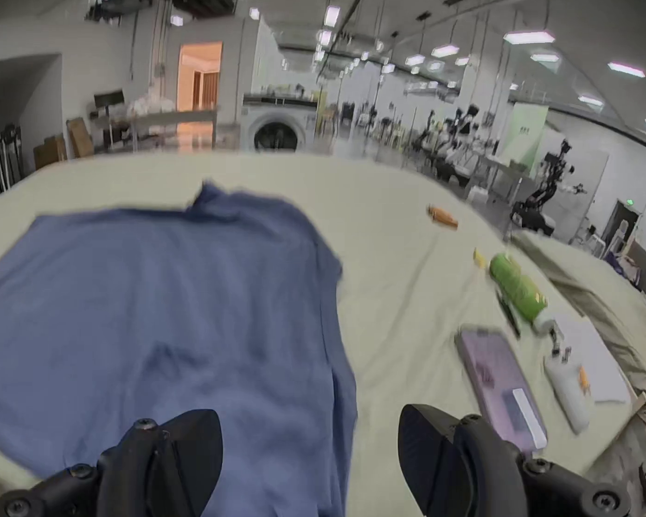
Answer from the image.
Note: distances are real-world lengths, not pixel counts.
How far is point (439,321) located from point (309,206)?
0.368 m
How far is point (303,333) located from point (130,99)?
7.448 m
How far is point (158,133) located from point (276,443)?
7.248 m
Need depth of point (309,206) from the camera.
0.570 m
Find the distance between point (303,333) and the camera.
0.262 m
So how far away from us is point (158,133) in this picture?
5.265 m
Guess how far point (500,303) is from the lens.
0.379 m
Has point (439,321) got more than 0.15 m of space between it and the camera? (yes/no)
Yes
